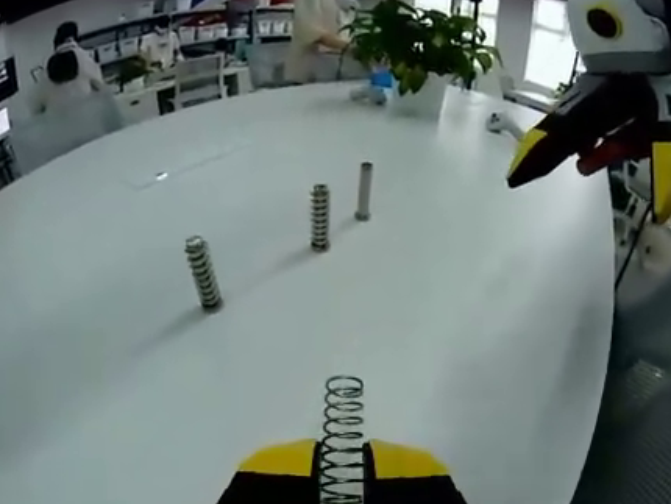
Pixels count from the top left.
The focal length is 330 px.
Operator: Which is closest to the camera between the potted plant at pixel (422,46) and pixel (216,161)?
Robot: pixel (216,161)
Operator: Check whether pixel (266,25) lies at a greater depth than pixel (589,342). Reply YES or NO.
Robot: YES.
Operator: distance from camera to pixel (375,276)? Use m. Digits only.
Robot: 0.261
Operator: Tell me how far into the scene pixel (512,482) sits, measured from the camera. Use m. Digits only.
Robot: 0.124
